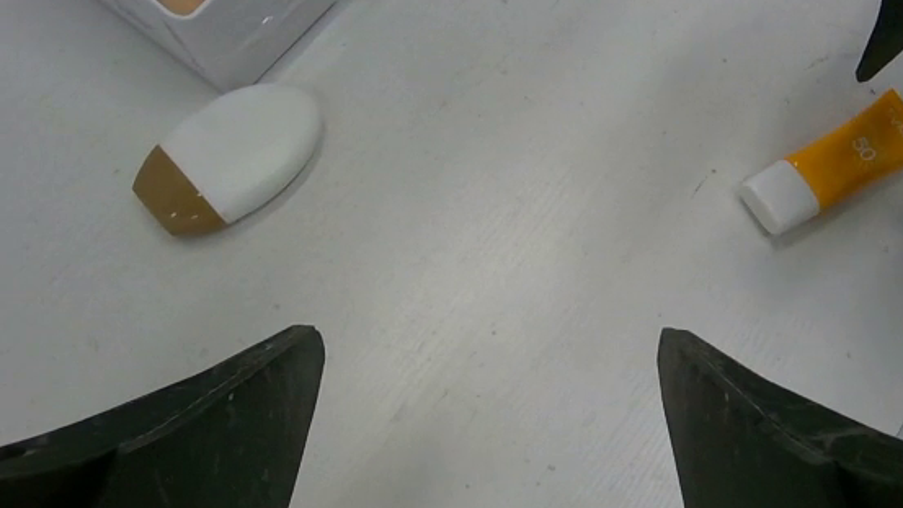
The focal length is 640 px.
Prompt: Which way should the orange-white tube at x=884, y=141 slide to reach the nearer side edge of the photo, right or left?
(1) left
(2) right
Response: 2

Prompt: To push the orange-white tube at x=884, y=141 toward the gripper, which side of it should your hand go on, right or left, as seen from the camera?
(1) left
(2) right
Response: 2

